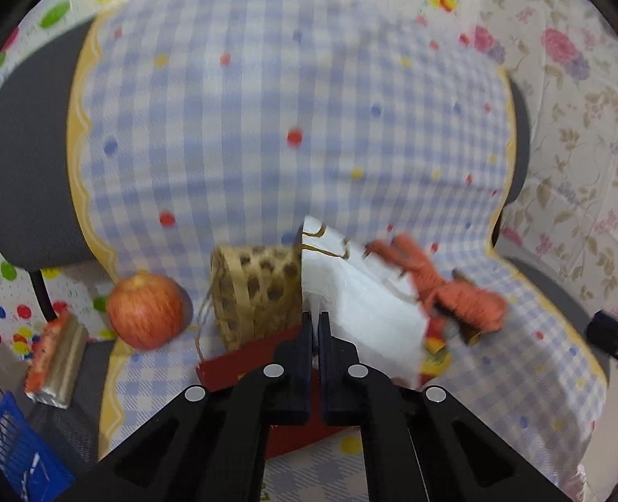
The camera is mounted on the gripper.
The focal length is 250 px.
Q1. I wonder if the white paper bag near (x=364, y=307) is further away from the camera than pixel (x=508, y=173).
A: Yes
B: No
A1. B

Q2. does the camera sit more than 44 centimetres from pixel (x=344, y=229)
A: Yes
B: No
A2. B

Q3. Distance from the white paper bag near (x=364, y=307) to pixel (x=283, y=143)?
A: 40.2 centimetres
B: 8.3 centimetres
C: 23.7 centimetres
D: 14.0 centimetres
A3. D

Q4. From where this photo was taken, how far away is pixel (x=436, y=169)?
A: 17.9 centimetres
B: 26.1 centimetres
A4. B

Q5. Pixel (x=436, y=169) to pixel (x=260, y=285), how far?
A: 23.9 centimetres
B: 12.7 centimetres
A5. A

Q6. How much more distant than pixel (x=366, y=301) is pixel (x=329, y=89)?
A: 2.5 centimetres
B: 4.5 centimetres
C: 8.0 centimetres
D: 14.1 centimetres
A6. A

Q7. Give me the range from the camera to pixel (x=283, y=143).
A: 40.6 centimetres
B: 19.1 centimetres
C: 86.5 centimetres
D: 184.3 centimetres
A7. B

